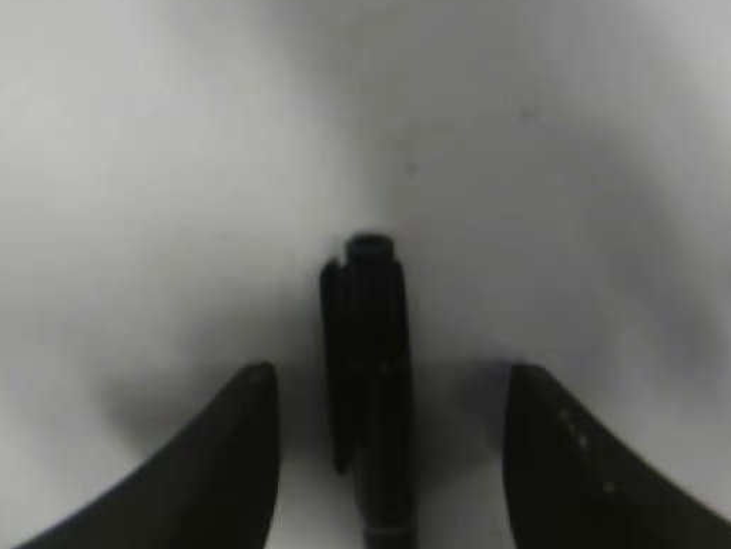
Question: What's the distance to the surface at (x=505, y=375) from the camera position? Answer in a sentence.
Answer: It's roughly 4.8 inches from the lens.

Question: Tell me the distance from the viewpoint to the surface at (x=328, y=23). Tell me briefly.
Answer: Depth: 3.8 inches.

Question: need distance the surface at (x=596, y=338) to the surface at (x=505, y=375)
Tell me briefly.
Answer: 0.6 inches or so.

Question: Any idea how far the surface at (x=700, y=47) is from the surface at (x=391, y=96)? Tell me briefly.
Answer: About 1.8 inches, straight-line.

Question: What's the z-distance of the surface at (x=596, y=338) from the camera? Tell me briefly.
Answer: 4.7 inches.

